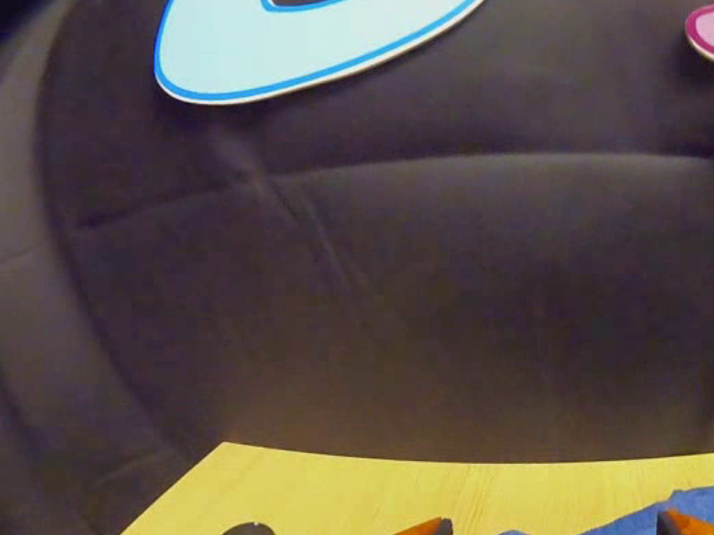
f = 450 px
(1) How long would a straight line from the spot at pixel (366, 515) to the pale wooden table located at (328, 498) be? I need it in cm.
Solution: About 4.2 cm, straight-line.
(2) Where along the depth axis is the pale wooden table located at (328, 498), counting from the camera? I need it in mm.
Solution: Depth: 305 mm.
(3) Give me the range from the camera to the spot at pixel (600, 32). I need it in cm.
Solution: The camera is 20.4 cm from the spot at pixel (600, 32).
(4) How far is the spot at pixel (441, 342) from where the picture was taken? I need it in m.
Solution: The camera is 0.292 m from the spot at pixel (441, 342).
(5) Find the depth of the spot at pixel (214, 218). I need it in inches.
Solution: Depth: 14.2 in.
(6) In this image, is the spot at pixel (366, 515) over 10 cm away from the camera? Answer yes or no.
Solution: Yes
